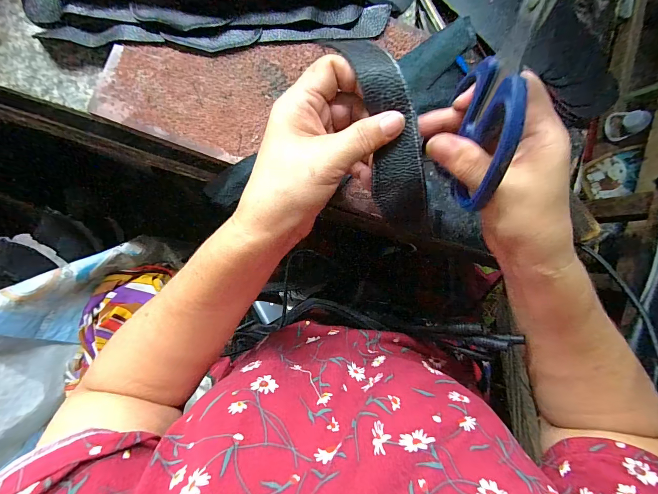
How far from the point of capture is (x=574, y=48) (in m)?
0.345

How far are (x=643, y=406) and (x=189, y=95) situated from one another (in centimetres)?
44.1

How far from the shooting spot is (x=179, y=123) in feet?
0.894

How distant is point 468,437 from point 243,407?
0.501 feet

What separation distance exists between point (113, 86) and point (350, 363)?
31.3cm

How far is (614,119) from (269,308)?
1.153 meters

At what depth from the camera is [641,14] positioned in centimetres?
95.4

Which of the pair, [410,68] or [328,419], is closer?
[328,419]

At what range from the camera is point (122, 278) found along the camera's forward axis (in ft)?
1.522

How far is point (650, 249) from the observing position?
0.517 metres

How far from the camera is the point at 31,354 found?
0.411 metres

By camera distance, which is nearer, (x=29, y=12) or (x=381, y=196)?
(x=381, y=196)

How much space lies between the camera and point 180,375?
0.836 feet

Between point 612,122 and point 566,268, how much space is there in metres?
1.069

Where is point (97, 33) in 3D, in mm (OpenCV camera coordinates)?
(-199, -183, 272)

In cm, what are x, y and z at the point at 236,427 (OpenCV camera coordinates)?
(-5.8, 11.3, 19.9)

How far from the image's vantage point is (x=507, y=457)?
20.8 centimetres

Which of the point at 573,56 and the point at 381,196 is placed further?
the point at 573,56

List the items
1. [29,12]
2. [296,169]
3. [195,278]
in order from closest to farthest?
[296,169] < [195,278] < [29,12]

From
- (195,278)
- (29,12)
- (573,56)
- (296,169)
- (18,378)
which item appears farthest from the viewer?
(18,378)

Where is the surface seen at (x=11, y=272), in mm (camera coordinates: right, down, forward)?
(-397, 31, 397)

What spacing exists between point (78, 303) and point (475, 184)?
20.13 inches

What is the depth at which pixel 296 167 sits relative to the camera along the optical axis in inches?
7.39
